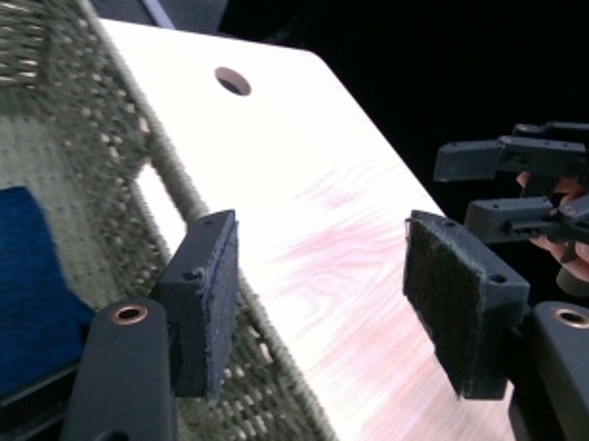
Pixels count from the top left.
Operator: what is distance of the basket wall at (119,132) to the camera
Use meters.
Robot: About 0.235 m
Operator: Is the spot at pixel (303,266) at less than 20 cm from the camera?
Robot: No
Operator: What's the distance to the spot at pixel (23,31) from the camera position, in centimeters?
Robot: About 28.0 cm
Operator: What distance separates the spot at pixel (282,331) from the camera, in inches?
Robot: About 13.1 in
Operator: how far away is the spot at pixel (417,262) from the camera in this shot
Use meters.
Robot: About 0.099 m
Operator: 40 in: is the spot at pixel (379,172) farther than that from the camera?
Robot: No
